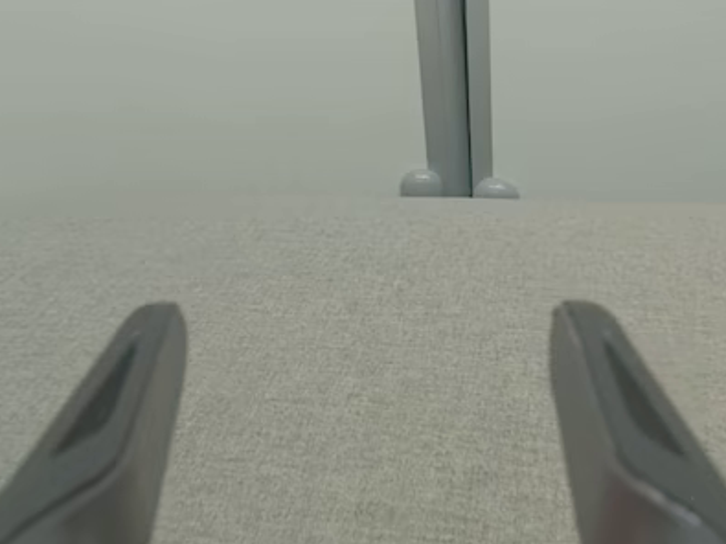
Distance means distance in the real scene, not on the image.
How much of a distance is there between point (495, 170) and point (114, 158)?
0.38 metres

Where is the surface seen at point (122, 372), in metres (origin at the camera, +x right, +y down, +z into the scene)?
(-0.025, 0.010, 0.094)

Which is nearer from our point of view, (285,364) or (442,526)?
(442,526)

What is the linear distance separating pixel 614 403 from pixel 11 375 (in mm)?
312

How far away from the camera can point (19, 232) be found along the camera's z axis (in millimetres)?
486

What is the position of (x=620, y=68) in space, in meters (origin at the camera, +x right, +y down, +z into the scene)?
(0.200, -0.160, 0.710)

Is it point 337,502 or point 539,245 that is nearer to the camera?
point 337,502

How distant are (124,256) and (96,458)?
1.227ft

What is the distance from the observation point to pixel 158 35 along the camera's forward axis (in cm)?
81.0

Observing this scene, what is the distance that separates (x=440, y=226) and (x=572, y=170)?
0.35 meters

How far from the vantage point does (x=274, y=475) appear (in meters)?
0.29

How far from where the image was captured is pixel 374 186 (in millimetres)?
839

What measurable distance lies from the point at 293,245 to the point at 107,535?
14.02 inches

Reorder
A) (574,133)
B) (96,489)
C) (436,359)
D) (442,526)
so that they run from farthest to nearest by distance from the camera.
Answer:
1. (574,133)
2. (436,359)
3. (442,526)
4. (96,489)

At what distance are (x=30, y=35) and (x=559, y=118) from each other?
1.622 feet

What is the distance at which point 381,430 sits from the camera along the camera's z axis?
0.30 m

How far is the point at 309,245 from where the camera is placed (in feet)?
1.42

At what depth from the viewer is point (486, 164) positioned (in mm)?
791

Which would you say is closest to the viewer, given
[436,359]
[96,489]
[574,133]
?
[96,489]

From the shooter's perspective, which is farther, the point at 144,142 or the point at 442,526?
the point at 144,142

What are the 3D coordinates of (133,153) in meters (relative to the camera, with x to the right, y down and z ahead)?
(-0.228, -0.117, 0.886)

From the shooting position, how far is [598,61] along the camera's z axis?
27.97 inches

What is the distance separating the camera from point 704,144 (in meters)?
0.72
